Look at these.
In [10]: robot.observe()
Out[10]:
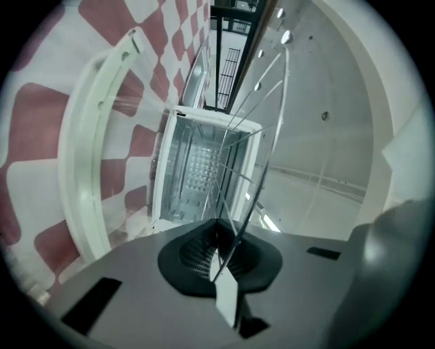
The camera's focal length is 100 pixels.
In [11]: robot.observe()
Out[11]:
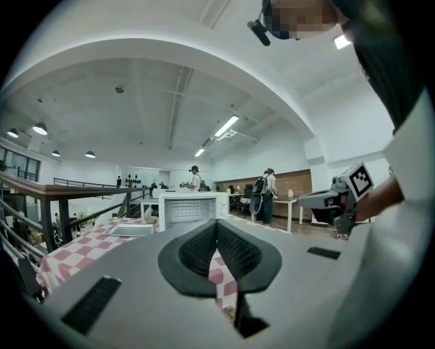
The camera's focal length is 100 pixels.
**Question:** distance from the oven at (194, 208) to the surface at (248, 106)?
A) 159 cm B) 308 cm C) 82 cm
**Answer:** B)

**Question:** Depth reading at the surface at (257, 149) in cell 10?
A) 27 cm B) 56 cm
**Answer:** A)

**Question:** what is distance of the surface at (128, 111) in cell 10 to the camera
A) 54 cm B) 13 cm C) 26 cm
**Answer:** B)

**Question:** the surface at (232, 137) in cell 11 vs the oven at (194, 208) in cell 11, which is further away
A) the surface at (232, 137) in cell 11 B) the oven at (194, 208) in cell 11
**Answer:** A)

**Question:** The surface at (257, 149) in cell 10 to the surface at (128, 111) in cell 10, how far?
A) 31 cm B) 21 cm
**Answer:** A)

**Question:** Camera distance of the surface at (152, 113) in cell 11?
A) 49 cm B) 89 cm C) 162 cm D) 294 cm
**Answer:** D)

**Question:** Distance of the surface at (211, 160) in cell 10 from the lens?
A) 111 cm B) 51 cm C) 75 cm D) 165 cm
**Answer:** B)

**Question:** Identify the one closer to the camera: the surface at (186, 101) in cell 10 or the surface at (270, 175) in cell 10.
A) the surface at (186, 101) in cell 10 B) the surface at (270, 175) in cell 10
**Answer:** A)

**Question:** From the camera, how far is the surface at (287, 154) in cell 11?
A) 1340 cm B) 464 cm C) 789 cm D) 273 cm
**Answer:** D)

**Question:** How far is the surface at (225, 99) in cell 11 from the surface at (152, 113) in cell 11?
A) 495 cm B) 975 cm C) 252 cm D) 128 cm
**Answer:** C)

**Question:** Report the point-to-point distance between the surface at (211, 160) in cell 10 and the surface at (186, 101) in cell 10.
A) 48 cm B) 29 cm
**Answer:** B)

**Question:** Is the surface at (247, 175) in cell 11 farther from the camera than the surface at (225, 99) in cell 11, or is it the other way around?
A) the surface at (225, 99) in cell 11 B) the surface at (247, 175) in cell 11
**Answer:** B)

